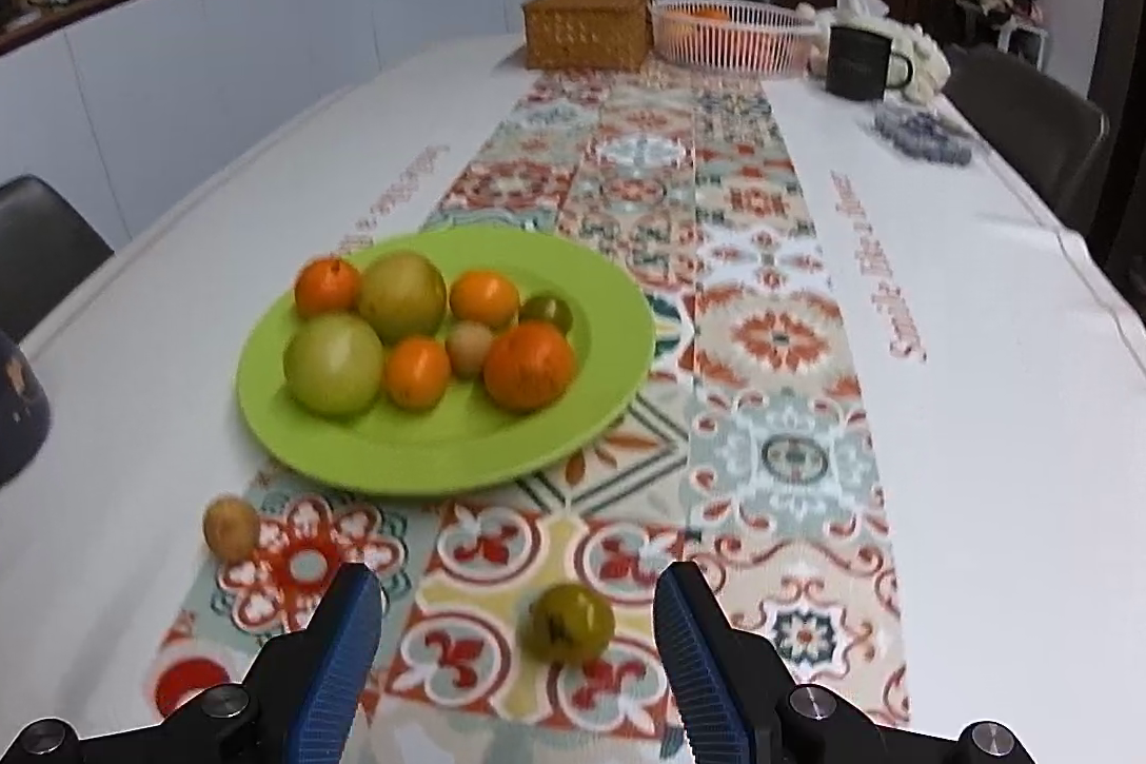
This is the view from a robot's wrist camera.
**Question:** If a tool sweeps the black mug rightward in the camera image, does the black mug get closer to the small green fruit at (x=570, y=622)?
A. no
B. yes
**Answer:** A

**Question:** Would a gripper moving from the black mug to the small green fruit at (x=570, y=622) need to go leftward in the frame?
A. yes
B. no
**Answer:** A

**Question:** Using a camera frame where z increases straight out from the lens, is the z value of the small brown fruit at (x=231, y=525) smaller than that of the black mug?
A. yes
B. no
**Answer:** A

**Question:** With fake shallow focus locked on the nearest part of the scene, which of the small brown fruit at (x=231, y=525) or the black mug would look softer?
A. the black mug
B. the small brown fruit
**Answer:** A

